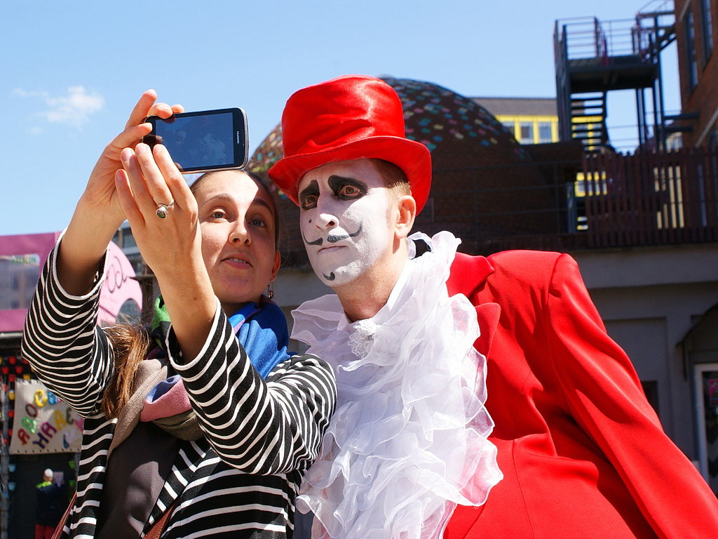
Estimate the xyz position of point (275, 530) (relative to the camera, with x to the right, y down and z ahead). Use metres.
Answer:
(-0.20, 0.62, 1.77)

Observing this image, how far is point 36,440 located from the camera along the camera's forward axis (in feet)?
30.5

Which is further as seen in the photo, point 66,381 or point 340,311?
point 340,311

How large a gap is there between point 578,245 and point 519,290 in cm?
700

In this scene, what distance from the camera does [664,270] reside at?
333 inches

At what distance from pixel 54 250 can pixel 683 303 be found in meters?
8.02

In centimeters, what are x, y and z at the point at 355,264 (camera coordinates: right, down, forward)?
(-1, -1, 215)

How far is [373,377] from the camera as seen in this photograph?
2.09 metres

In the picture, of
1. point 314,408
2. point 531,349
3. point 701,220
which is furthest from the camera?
point 701,220

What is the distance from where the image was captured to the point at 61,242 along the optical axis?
1753 mm

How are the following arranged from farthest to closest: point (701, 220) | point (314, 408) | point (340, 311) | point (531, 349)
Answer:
point (701, 220) → point (340, 311) → point (531, 349) → point (314, 408)

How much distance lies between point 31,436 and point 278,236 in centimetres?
827

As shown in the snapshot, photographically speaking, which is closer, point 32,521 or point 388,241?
point 388,241

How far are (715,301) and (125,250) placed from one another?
23.7m

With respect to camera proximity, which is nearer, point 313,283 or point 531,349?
point 531,349

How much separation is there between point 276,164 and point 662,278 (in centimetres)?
715

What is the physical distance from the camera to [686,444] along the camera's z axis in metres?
8.16

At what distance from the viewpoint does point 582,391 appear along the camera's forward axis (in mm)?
1956

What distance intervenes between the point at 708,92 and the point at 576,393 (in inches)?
532

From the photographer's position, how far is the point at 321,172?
7.30 ft

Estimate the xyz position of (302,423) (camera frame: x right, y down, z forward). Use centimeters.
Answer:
(-12, 33, 161)

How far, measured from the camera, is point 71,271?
1743mm

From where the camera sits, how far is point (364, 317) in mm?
2260
